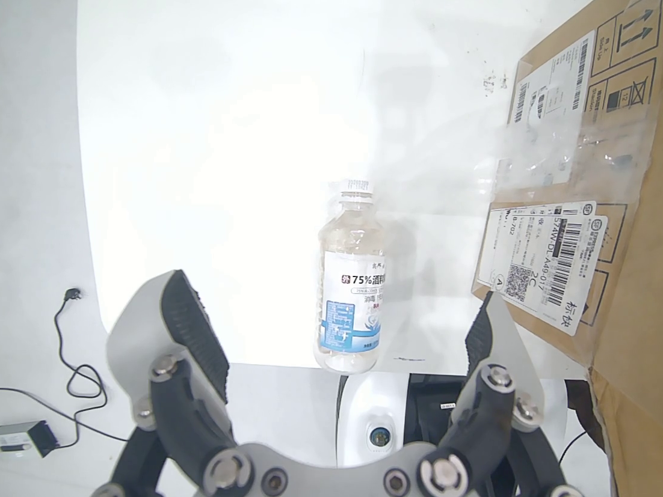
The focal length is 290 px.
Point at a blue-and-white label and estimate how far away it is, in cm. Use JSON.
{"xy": [352, 283], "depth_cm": 25.0}
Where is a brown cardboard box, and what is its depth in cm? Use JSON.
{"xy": [647, 323], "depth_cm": 12.1}
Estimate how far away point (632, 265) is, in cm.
13.1
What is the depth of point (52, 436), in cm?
109.3
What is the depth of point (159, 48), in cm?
25.6
